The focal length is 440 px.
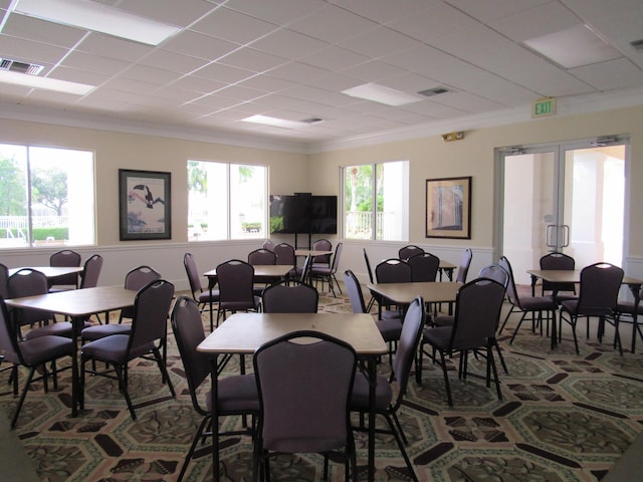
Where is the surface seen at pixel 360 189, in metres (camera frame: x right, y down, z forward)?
(0.86, -1.15, 9.77)

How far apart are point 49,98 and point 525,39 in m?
6.35

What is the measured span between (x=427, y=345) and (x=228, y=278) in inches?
94.3

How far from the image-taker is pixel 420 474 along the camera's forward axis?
2.56 m

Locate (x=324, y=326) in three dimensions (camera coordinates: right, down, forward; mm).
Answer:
(16, 556, 2852)

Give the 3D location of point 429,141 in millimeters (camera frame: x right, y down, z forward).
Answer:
(2001, -1852, 8156)

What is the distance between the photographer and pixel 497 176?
736 cm

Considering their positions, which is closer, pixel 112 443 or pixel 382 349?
pixel 382 349

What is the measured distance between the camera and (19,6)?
3623mm

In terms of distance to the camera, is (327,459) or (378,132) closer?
(327,459)

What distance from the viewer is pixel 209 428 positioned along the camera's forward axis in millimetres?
3115

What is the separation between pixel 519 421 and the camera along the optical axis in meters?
3.21

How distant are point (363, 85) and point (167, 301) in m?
3.83

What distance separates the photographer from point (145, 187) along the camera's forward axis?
8.10m

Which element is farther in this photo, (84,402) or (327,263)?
(327,263)

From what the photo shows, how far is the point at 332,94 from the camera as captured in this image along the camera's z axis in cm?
612

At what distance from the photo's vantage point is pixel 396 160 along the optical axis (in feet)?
28.8

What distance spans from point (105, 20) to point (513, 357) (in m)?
5.11

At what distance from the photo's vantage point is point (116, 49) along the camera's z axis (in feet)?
14.8

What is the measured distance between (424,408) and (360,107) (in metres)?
4.80

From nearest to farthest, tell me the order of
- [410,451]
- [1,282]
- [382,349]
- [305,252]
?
[382,349]
[410,451]
[1,282]
[305,252]

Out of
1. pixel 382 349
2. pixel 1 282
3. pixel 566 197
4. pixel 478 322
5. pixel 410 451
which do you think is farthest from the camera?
pixel 566 197

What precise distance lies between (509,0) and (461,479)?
135 inches
